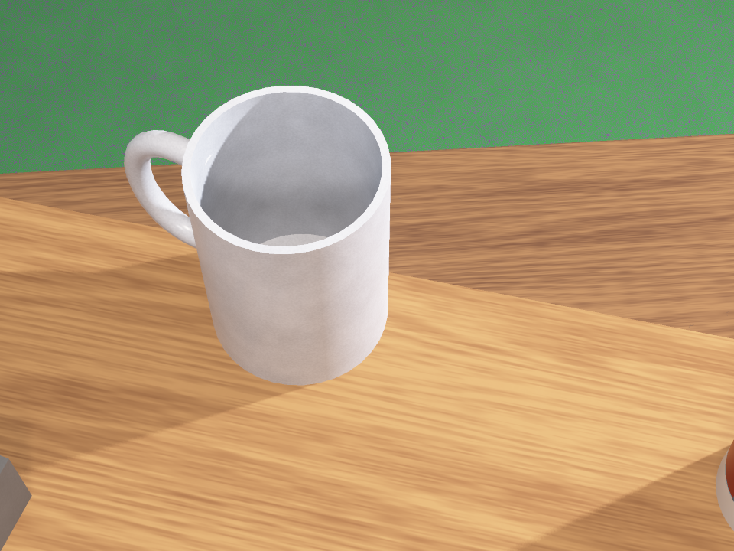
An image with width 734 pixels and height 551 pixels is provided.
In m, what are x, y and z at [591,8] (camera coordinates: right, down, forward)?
(0.299, -0.356, 1.646)

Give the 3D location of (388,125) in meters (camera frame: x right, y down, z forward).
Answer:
(0.027, -0.187, 1.543)

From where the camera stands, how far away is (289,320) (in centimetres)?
44.7

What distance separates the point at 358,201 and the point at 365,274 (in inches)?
2.02

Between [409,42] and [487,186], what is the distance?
110.6cm

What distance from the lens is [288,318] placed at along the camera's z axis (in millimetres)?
446

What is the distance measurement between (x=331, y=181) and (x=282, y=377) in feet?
0.26

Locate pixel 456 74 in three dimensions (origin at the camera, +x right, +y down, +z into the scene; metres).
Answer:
(0.114, -0.258, 1.586)

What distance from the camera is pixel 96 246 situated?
1.726 ft

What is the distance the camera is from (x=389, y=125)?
1.54 m

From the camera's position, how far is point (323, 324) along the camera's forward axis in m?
0.45

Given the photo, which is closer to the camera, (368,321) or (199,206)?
(199,206)

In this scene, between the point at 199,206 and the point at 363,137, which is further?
the point at 363,137

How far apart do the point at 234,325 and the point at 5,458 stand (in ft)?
0.31

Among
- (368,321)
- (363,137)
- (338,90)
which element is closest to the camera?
(363,137)

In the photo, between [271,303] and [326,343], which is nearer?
[271,303]

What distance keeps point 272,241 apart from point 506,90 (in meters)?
1.09

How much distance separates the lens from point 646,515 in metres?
0.46

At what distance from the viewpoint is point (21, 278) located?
518mm

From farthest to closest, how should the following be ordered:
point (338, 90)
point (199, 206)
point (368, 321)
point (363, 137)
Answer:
1. point (338, 90)
2. point (368, 321)
3. point (363, 137)
4. point (199, 206)

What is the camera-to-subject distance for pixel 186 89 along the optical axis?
1.57m

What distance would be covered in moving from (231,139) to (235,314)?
65 millimetres

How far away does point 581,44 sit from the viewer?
5.291ft
